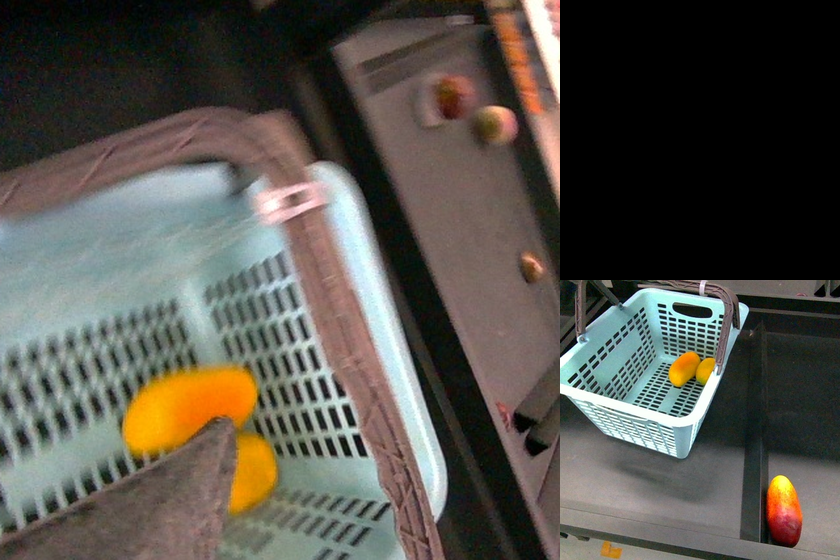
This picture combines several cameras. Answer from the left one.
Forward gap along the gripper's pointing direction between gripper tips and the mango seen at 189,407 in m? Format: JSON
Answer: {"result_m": 0.244}
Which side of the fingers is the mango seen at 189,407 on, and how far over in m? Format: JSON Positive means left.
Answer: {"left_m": 0.142}
